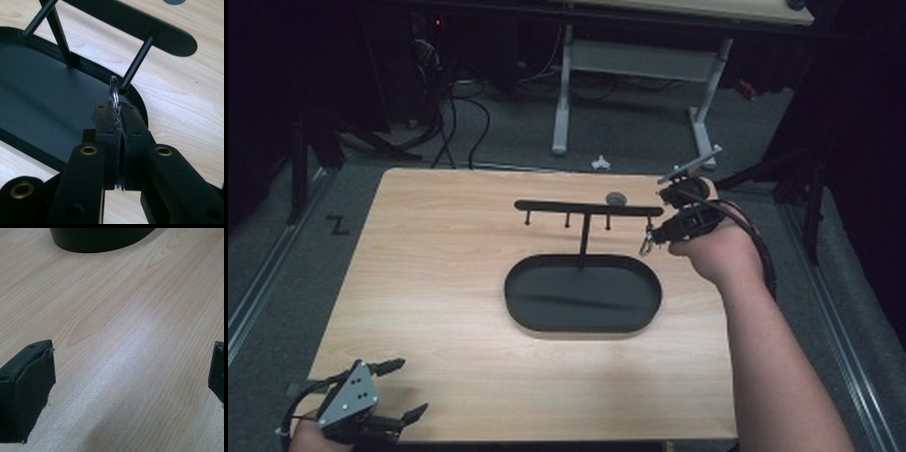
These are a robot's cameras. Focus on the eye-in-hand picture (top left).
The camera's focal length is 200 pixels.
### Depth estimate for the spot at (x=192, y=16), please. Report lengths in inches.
13.2 in

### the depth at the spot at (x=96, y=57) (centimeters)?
31.9 cm

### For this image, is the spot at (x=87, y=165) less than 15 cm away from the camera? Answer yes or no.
yes

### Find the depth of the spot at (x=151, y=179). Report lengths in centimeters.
7.0 cm

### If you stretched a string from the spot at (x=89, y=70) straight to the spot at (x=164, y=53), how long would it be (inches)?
4.8 in

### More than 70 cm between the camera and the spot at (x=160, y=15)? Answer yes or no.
no

